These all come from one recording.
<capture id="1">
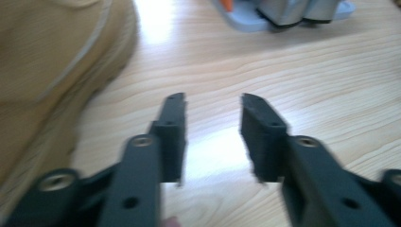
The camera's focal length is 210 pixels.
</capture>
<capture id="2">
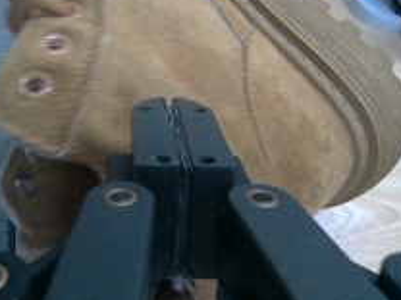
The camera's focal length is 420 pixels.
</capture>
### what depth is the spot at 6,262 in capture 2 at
I'd say 60 mm.

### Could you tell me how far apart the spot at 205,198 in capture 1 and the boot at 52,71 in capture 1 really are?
Best guess: 144 mm.

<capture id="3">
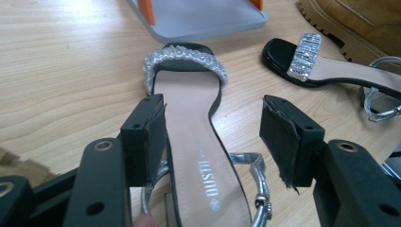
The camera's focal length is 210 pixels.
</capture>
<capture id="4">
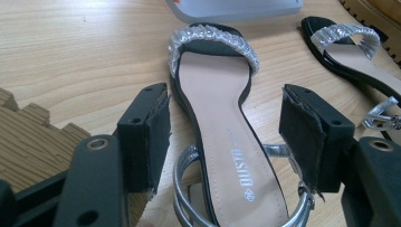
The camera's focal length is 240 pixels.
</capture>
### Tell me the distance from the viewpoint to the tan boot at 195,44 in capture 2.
Close to 152 mm.

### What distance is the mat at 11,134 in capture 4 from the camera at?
Looks like 96 mm.

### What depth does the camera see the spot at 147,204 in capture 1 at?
Roughly 50 mm.

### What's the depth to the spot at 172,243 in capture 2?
Maybe 88 mm.

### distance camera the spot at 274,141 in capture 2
Depth: 152 mm.

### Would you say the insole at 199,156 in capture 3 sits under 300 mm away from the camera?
Yes

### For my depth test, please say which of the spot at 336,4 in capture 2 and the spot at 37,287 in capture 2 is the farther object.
The more distant is the spot at 336,4 in capture 2.

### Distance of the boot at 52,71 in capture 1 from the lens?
Roughly 144 mm from the viewpoint.

